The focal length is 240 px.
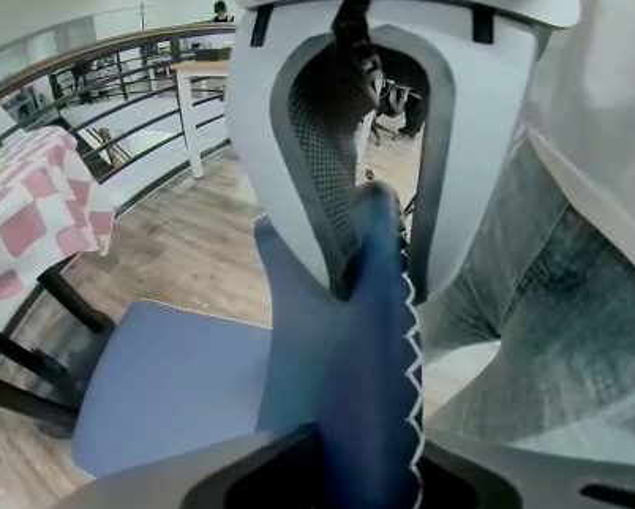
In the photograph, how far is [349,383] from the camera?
87 mm

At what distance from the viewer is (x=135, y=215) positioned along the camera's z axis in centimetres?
135.0

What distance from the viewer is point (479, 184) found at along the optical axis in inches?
2.40

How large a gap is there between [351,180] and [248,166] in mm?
44

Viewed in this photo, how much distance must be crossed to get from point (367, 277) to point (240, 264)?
1.122 meters

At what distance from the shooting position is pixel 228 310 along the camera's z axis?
0.971m

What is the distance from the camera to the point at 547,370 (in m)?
0.129

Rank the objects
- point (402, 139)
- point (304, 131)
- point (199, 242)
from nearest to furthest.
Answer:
1. point (304, 131)
2. point (199, 242)
3. point (402, 139)

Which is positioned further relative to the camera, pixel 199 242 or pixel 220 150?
pixel 220 150

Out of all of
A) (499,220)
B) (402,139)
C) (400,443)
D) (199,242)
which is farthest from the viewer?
(402,139)

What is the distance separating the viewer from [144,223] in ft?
4.282

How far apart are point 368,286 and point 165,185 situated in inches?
75.23

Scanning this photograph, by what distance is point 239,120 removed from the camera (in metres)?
0.081

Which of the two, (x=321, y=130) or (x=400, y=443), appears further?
(x=321, y=130)

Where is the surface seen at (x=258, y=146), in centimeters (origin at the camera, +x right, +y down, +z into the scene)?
(-2.1, -3.8, 8.3)

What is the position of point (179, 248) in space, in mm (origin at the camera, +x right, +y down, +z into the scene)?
(-712, -51, 1184)

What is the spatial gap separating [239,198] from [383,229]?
5.087 ft

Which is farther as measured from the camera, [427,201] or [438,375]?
[438,375]

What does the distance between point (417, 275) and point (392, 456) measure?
0.067 metres

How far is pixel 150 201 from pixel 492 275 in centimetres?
181.3

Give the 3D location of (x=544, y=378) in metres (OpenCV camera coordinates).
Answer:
(0.190, 0.094, 0.128)

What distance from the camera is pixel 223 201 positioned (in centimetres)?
149.0

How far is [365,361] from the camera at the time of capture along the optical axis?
8.6 centimetres
